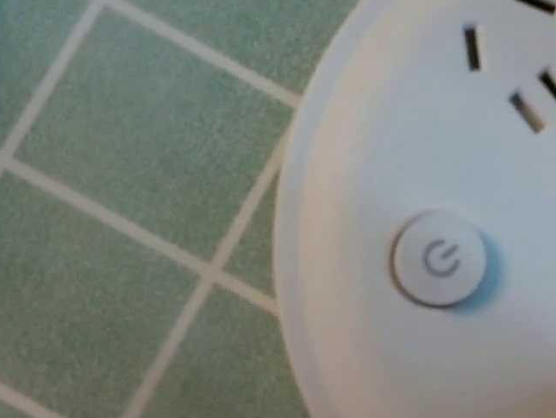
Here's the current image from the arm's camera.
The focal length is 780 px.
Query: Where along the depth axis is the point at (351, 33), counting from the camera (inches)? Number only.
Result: 4.9
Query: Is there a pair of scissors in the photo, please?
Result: No, there isn't.
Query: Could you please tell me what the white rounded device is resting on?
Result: A green surface with pale grid lines
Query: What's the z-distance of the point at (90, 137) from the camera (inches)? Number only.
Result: 6.2
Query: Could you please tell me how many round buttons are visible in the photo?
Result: One
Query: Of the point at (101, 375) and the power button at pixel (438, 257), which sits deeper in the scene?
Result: point at (101, 375)
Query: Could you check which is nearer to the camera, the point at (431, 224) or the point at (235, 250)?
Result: point at (431, 224)
